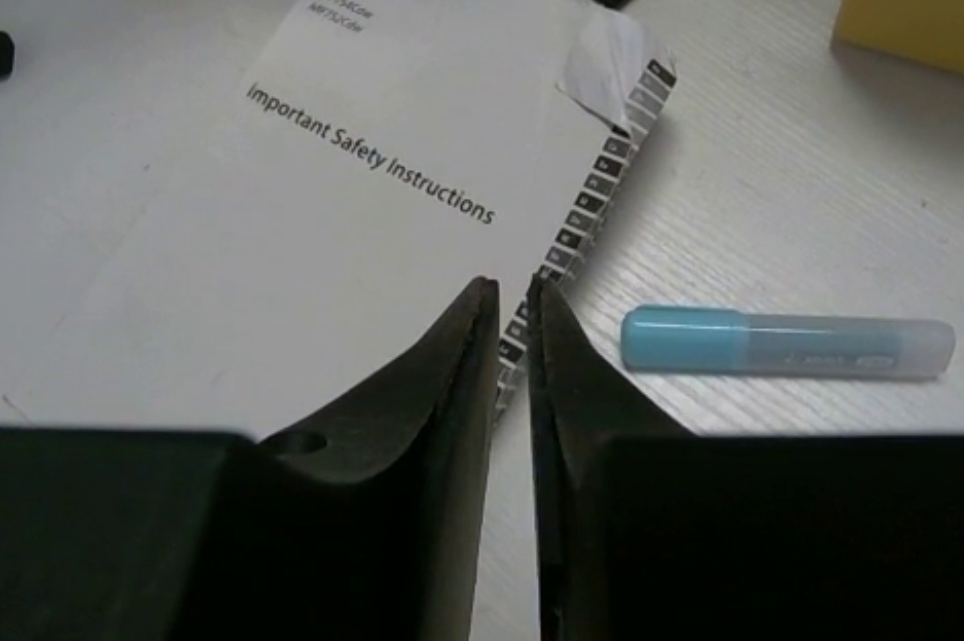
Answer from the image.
Give your best guess for how wide the light-blue marker @ <782, 344> is. In millimetres, please. Tell me briefly. -> For the light-blue marker @ <782, 344>, the width is 23 millimetres.
Figure out the length of the light-blue marker @ <782, 344>. In millimetres, please. Tell me briefly. -> The length of the light-blue marker @ <782, 344> is about 118 millimetres.
For this image, determine the depth of the Canon safety booklet @ <362, 198>. In millimetres, please. Answer in a sentence. -> The distance between the lens and the Canon safety booklet @ <362, 198> is 329 millimetres.
What is the distance between the light-blue marker @ <782, 344> and the Canon safety booklet @ <362, 198>, measured point to point, in millimetres? Answer in a sentence. -> The Canon safety booklet @ <362, 198> lies at a distance from the light-blue marker @ <782, 344> of about 173 millimetres.
